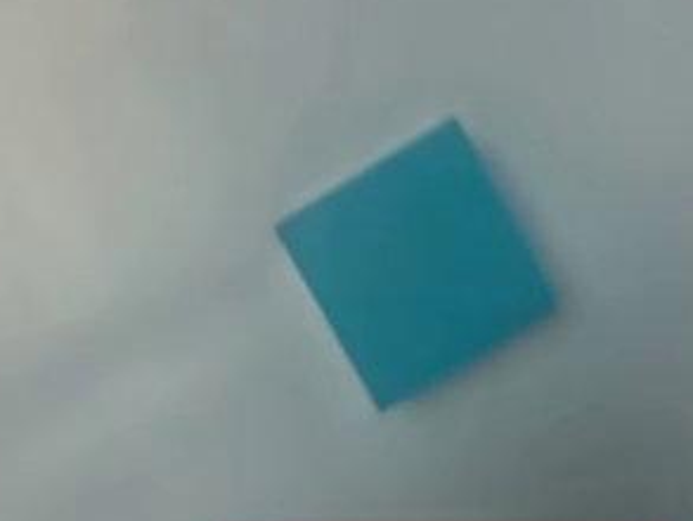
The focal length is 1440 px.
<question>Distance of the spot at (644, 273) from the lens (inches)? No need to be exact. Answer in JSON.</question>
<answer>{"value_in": 12}</answer>
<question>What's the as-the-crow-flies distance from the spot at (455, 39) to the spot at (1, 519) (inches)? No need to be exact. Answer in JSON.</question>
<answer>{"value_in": 5}</answer>
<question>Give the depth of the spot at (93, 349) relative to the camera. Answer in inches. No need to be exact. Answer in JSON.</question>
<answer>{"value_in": 12}</answer>
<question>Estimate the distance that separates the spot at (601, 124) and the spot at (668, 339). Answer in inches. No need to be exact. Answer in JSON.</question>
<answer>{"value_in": 2}</answer>
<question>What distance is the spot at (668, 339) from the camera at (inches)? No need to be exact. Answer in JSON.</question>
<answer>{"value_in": 12}</answer>
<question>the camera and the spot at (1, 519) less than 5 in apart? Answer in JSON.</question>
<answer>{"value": false}</answer>
